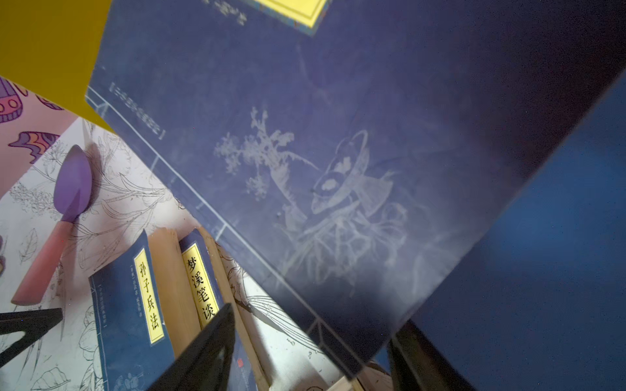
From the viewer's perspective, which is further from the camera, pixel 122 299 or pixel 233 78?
pixel 122 299

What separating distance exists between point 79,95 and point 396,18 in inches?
6.62

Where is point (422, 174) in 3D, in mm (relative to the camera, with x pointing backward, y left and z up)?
(-68, -35, 5)

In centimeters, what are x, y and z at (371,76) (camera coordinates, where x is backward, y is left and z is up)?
(-7.6, -2.2, 3.7)

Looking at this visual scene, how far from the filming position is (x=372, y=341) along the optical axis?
7.3cm

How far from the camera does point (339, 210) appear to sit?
7.8 centimetres

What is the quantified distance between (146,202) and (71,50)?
9.75 inches

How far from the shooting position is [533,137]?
0.188 feet

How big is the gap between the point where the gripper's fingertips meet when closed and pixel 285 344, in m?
0.182

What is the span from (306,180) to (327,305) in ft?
0.140

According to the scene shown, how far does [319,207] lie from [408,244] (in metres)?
0.031

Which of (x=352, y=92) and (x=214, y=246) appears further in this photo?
(x=214, y=246)

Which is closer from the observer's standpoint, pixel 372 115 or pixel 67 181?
pixel 372 115

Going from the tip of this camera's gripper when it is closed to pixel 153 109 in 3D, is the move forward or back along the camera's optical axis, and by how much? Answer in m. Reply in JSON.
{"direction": "forward", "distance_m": 0.020}

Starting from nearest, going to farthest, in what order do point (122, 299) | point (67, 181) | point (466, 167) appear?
point (466, 167) → point (122, 299) → point (67, 181)

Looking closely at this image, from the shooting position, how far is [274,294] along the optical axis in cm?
8.7

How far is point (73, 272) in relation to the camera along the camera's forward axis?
313mm

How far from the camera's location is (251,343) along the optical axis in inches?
9.73

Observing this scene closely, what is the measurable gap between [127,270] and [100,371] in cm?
12.3

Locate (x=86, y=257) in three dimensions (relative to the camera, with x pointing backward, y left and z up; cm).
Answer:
(-31.5, 31.5, -9.0)

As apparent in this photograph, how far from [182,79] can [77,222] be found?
1.237ft

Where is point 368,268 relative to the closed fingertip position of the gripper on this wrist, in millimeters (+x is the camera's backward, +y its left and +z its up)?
(21, -22, 26)

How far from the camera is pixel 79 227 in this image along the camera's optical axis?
13.01 inches

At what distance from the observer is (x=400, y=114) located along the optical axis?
7.1 centimetres

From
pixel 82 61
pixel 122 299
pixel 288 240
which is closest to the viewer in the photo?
pixel 288 240

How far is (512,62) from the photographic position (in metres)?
0.060

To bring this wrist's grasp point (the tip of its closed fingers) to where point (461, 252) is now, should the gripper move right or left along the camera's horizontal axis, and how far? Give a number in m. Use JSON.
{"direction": "right", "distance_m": 0.045}
